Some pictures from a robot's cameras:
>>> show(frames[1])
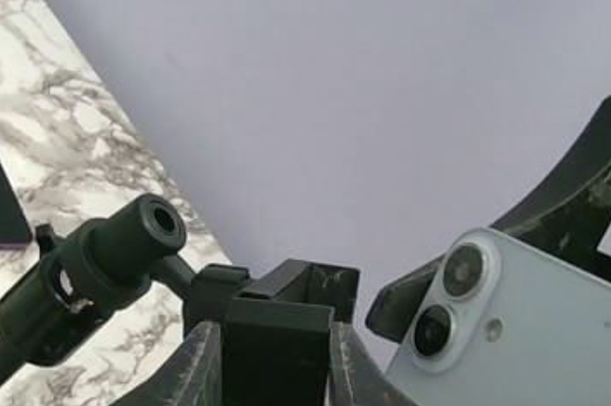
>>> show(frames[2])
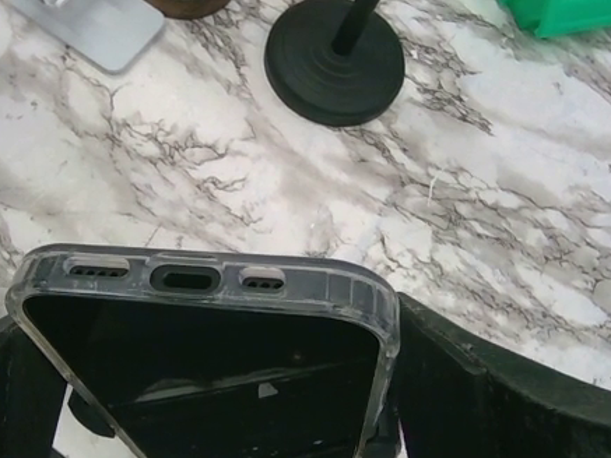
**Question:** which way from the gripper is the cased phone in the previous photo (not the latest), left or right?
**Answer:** Right

